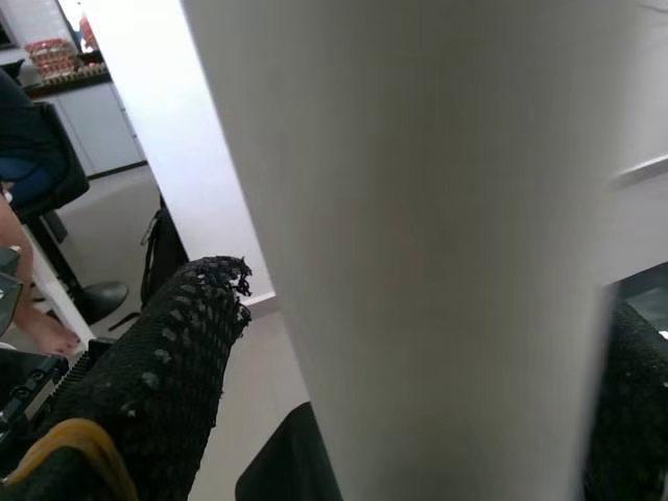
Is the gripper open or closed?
Open, with its fingers apart
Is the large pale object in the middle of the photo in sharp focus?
No, it is blurry, especially along its right edge.
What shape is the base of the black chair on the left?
Round
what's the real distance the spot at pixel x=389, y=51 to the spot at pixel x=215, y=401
Approx. 7.3 cm.
